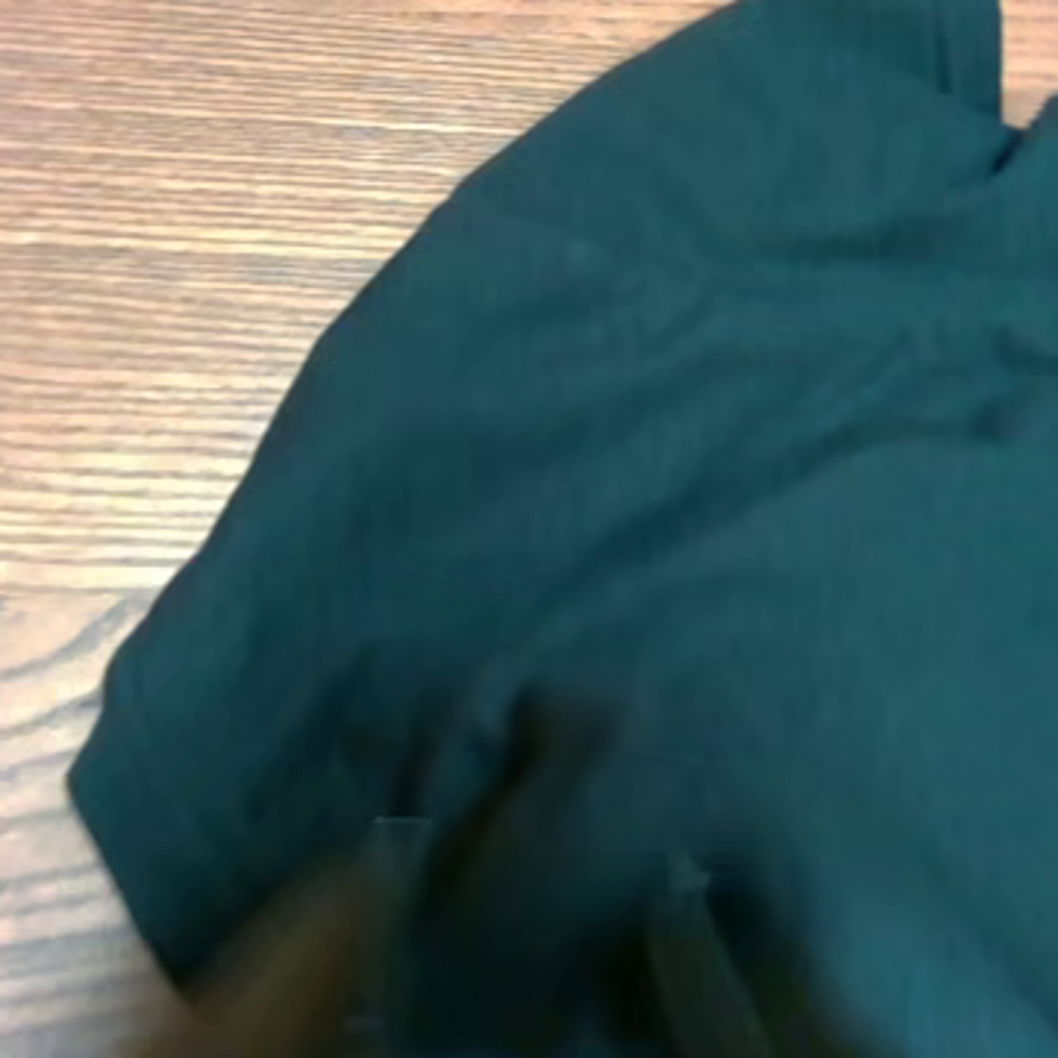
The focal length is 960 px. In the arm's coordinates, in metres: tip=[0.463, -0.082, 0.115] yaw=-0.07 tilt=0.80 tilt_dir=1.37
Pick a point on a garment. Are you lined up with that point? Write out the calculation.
Garment: pixel (815, 548)
Where the gripper would land if lowered vertically: (446, 865)
Error right in the image ~ 0.088 m
Error up in the image ~ 0.075 m
Image right, in the arm's axes = (cos(yaw), sin(yaw)) = (cos(-0.07), sin(-0.07)) = (0.998, -0.070)
Image up, in the arm's axes = (-sin(yaw), cos(yaw)) = (0.070, 0.998)
Move = error right * image right + error up * image up = 0.088 * (0.998, -0.070) + 0.075 * (0.070, 0.998) = (0.093, 0.069) m
Goal = tip + move = (0.463, -0.082) + (0.093, 0.069) = (0.556, -0.013) m
Length of the move = sqrt(0.093**2 + 0.069**2) = 0.116 m
Lined up (within 0.02 m)? 0.116 >= 0.02, so no
